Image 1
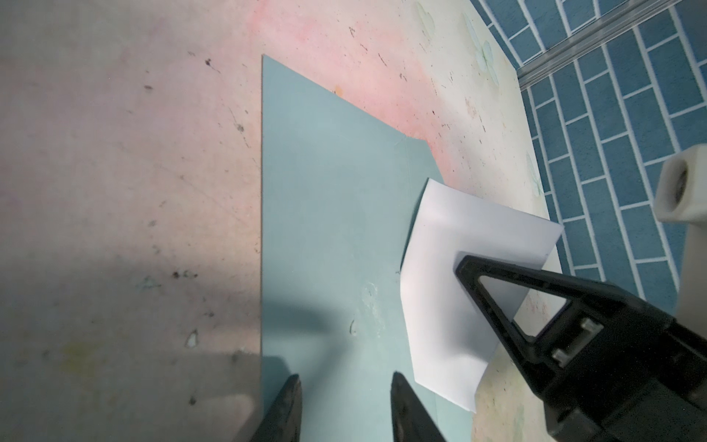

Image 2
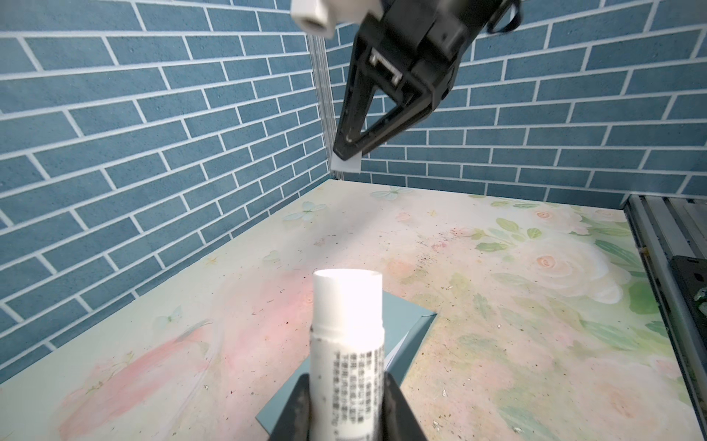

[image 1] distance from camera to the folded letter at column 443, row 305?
0.169m
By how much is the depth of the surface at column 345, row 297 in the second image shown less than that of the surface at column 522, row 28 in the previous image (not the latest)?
0.408m
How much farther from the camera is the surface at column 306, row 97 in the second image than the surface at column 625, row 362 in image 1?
0.609m
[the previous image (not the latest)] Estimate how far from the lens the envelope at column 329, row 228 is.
0.125m
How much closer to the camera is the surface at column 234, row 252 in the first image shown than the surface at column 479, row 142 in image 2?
0.501m
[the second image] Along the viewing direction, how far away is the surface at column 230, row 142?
0.570m
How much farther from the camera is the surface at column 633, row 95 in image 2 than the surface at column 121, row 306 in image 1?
0.356m
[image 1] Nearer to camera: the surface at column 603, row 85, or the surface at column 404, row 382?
the surface at column 404, row 382
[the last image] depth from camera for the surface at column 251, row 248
0.549m
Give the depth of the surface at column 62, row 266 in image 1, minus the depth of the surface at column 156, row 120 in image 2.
-0.389m
